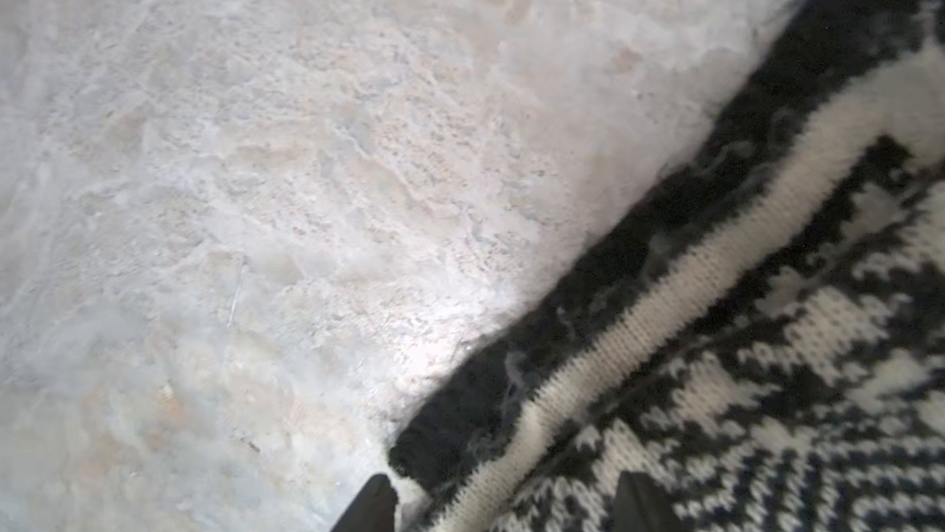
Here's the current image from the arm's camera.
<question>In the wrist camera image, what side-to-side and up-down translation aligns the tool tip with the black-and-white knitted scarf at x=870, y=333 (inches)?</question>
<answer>3.0 inches to the right, then 0.8 inches up</answer>
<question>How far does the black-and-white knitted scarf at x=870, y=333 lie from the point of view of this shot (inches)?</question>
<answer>4.0 inches</answer>
